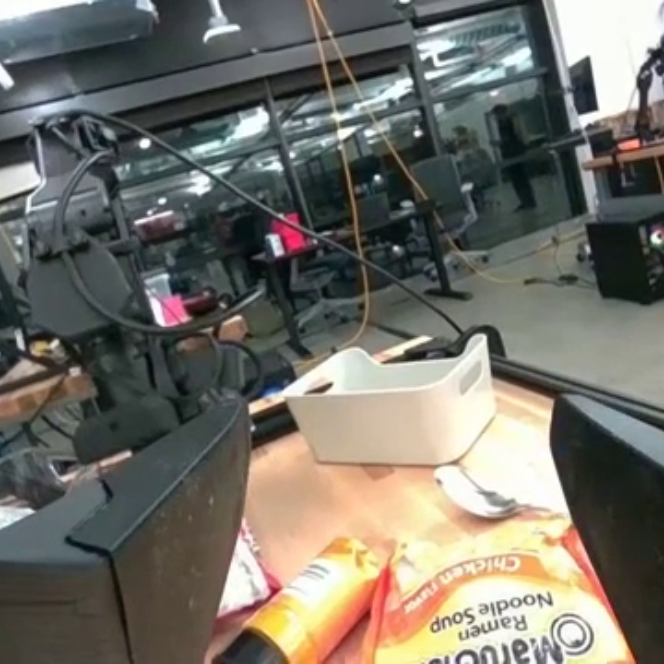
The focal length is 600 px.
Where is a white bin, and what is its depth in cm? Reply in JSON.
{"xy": [403, 414], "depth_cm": 54.7}
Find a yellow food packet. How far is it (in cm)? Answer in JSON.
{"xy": [489, 600], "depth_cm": 31.8}
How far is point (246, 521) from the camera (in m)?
0.560
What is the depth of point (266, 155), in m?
4.523
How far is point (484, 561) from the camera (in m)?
0.340
